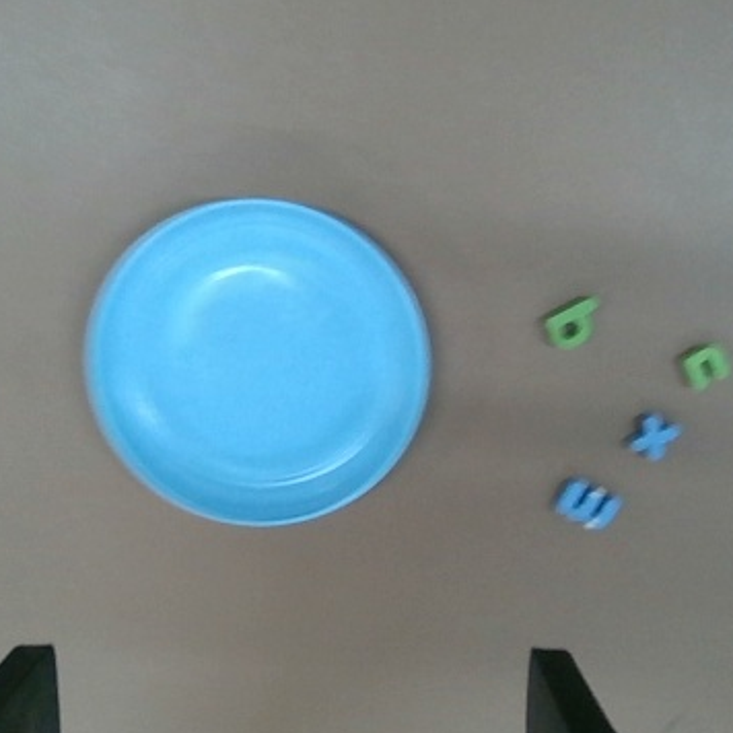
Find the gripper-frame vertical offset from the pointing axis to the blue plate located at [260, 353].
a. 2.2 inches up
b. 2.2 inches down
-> a.
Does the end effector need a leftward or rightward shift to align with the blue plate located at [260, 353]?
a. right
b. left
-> b.
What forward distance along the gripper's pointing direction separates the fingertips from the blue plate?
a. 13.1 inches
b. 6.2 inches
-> a.
